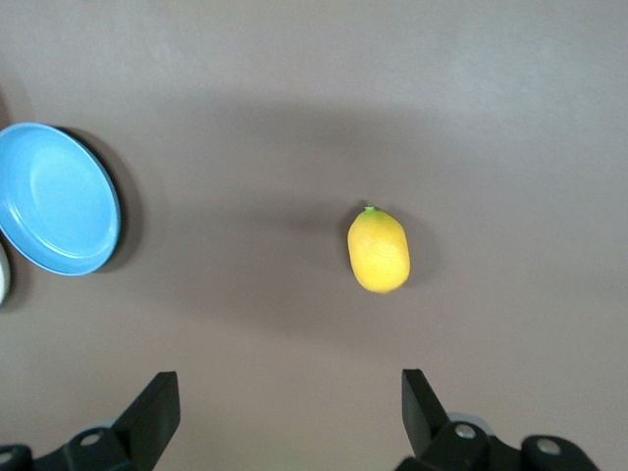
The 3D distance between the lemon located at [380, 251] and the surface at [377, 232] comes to 1.8 centimetres.
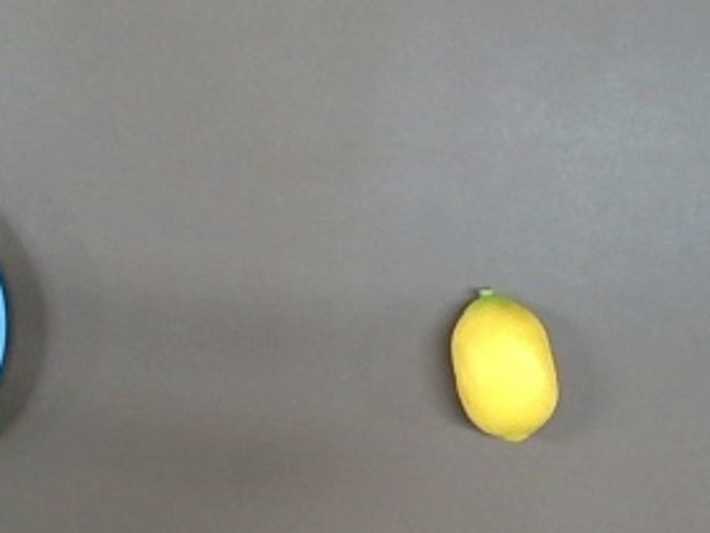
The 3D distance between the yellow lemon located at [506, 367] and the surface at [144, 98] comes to 28.2 centimetres.
